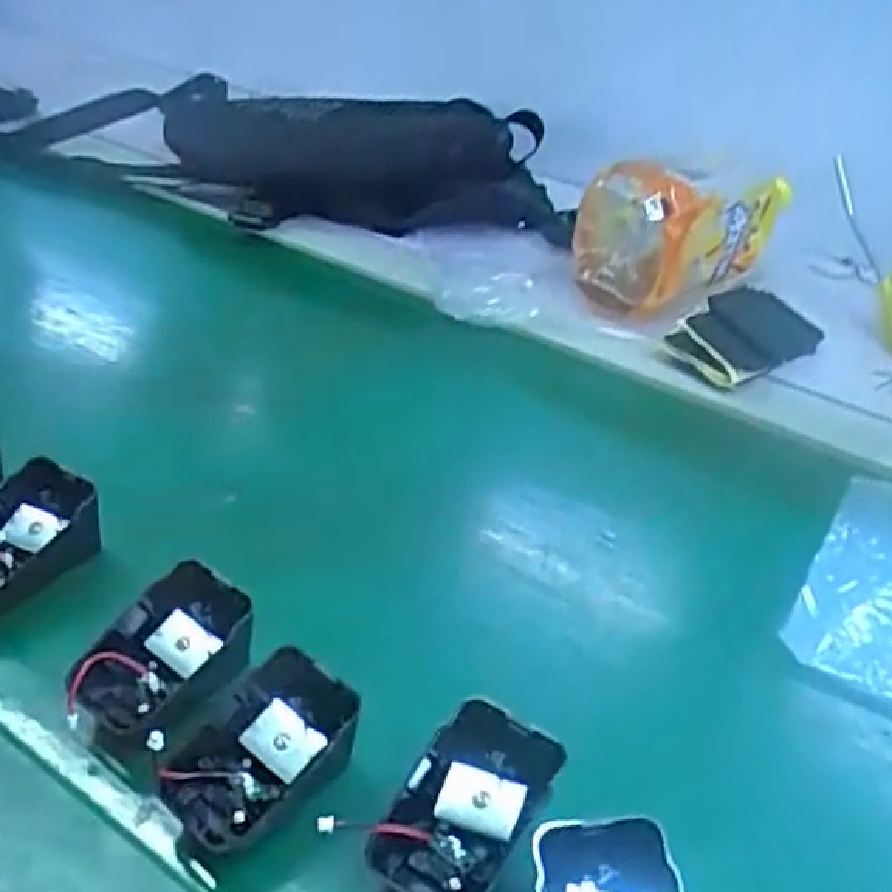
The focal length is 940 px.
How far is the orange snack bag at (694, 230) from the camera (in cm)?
68.0
